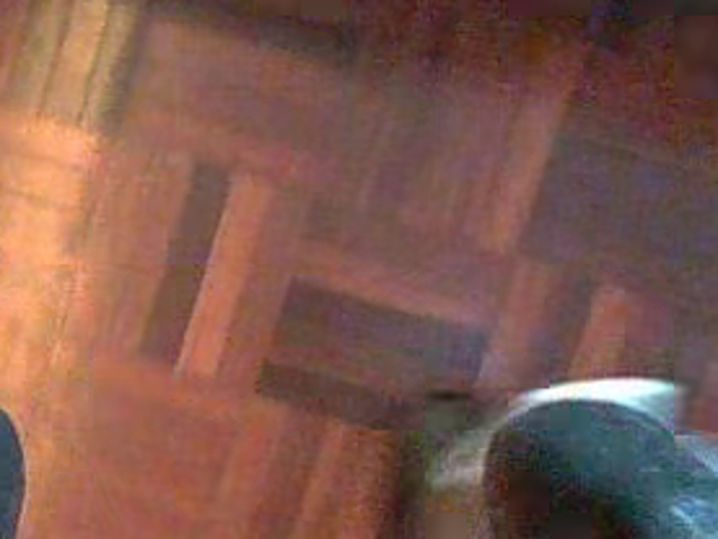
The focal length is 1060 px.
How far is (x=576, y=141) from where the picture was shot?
665mm

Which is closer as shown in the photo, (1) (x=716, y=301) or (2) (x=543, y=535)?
(2) (x=543, y=535)

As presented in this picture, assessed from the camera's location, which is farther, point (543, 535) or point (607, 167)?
point (607, 167)

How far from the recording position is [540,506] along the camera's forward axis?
97mm

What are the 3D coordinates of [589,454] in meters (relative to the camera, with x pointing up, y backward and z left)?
(-0.016, -0.091, -0.019)

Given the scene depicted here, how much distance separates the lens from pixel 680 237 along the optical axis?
0.670 meters

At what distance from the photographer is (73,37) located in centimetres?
65.8

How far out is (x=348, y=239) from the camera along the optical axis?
0.660 meters

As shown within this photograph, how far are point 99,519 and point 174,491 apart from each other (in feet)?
0.180

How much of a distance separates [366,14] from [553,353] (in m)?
0.235

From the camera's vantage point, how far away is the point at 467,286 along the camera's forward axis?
0.663 metres

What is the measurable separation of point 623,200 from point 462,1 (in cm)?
15.3

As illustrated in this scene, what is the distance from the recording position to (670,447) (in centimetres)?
9.0

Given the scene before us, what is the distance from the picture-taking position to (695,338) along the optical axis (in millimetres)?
671

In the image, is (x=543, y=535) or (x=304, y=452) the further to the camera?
(x=304, y=452)

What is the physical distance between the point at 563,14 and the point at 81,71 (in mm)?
293

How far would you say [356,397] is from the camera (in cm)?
65.9

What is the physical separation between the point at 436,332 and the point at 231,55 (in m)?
0.212

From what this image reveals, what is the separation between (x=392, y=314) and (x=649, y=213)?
16.2 centimetres

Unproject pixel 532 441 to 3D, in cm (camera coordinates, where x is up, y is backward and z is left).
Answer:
(-1.6, -10.0, -1.6)

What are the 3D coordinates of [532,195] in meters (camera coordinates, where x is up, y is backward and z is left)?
(0.043, -0.665, -0.101)
